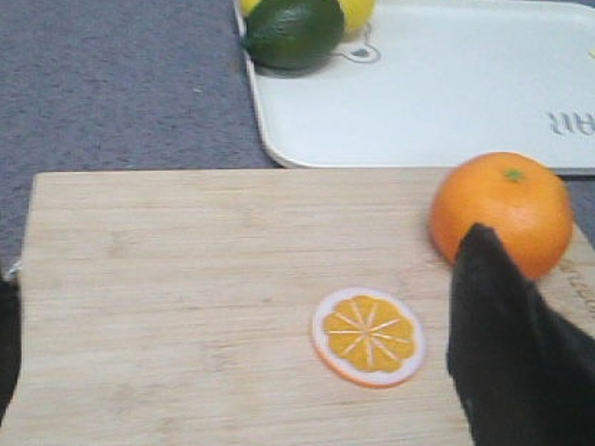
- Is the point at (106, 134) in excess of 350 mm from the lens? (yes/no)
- Yes.
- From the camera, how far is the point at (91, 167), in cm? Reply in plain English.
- The depth of the point at (91, 167) is 44.5 cm.
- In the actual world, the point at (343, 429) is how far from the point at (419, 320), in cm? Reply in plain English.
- The actual distance between the point at (343, 429) and the point at (419, 320) is close to 8.0 cm.
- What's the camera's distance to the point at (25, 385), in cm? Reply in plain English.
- From where the picture was taken, the point at (25, 385) is about 31.5 cm away.
